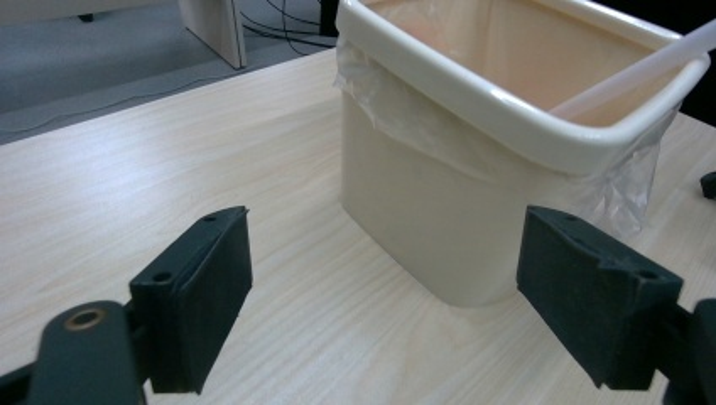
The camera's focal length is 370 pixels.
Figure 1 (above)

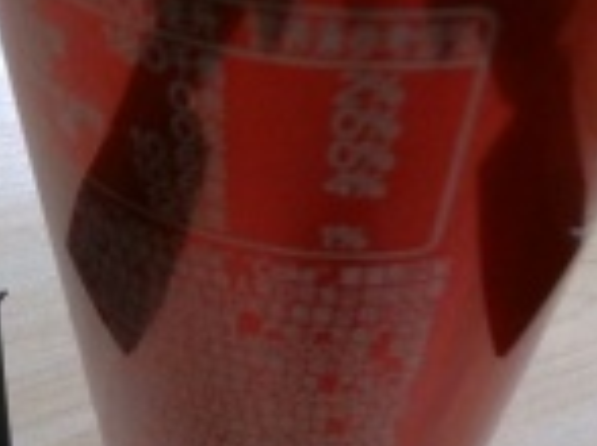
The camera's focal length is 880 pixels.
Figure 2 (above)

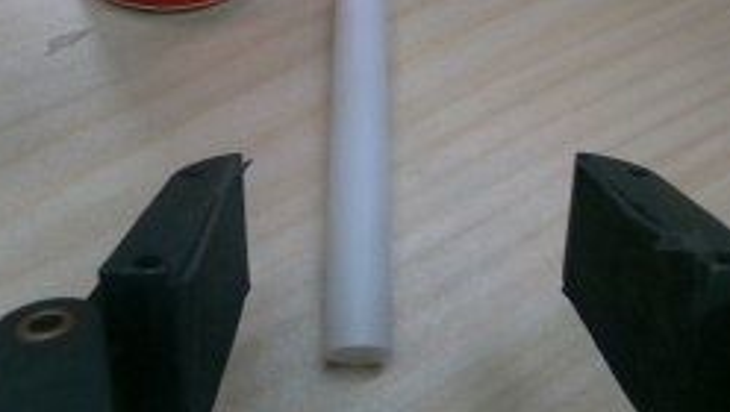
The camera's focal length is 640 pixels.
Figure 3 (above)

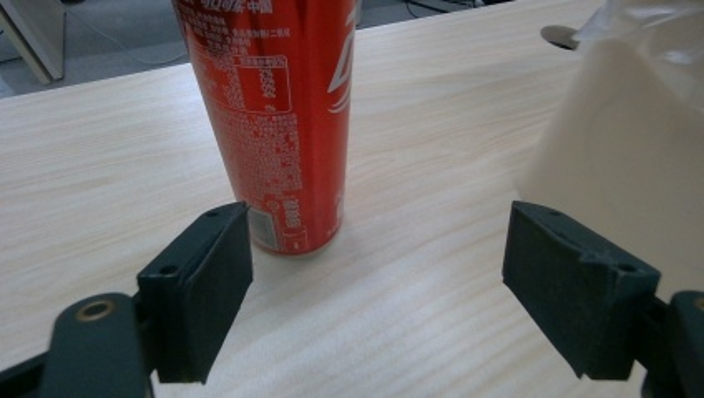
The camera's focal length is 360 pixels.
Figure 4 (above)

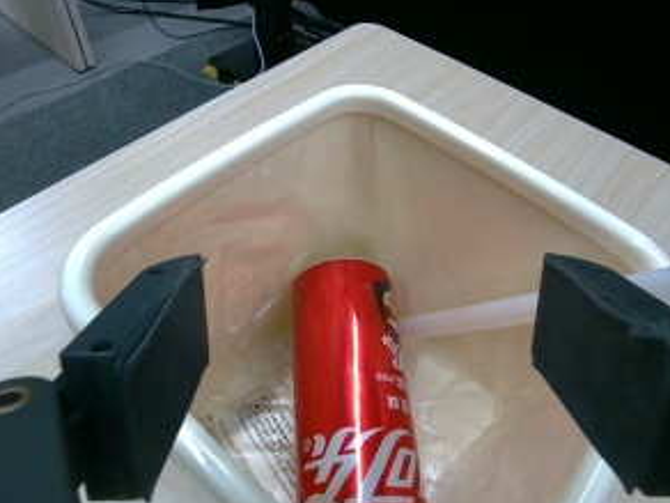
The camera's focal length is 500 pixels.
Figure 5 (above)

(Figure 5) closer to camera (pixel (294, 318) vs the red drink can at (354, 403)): red drink can at (354, 403)
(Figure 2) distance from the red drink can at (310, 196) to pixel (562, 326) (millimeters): 137
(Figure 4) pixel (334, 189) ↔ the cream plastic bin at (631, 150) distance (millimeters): 130
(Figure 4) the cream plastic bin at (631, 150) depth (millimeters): 153
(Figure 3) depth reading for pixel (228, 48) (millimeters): 151
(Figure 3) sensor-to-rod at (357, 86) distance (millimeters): 143
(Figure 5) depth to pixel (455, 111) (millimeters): 465
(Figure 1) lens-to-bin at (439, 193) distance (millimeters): 193
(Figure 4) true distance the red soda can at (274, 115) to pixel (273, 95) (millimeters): 8
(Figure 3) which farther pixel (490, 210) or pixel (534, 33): pixel (534, 33)
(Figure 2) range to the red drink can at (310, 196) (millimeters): 57
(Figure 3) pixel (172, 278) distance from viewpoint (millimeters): 67
